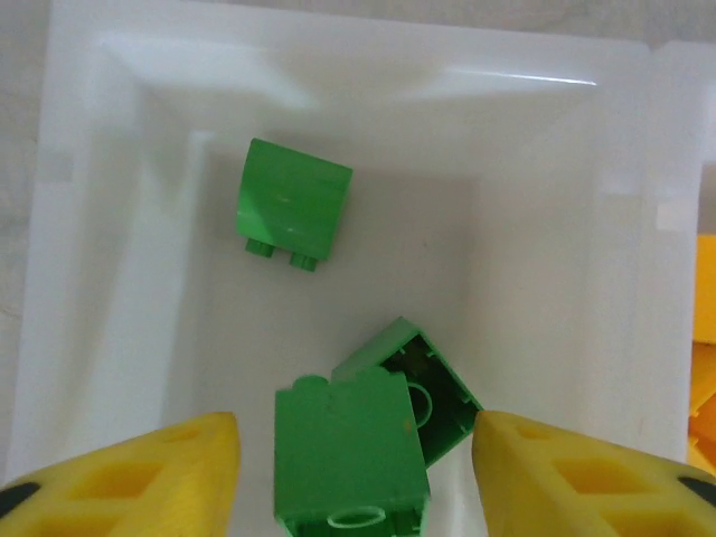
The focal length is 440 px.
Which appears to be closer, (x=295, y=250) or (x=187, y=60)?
(x=187, y=60)

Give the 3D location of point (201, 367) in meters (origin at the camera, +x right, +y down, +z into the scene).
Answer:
(-0.055, 0.036, 0.160)

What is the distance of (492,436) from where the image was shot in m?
0.08

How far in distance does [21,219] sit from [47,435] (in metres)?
0.11

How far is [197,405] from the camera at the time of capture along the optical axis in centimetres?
15.9

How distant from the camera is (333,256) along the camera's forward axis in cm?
16.1

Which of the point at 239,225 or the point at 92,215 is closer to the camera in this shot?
the point at 92,215

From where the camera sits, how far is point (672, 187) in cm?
8.6

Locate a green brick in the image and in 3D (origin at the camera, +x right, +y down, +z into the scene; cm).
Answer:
(349,459), at (0.0, 3.3, 7.7)

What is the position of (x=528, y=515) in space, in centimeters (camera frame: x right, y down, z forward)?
(2.7, 3.8, 6.7)

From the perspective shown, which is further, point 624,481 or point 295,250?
point 295,250

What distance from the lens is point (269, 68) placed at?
0.09 m

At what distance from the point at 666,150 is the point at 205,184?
0.13m

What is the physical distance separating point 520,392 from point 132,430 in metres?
0.10

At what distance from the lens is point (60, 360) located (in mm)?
85

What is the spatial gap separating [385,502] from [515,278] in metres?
0.08

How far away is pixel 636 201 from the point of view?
0.283 feet

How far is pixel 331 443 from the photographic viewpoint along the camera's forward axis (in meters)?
0.08
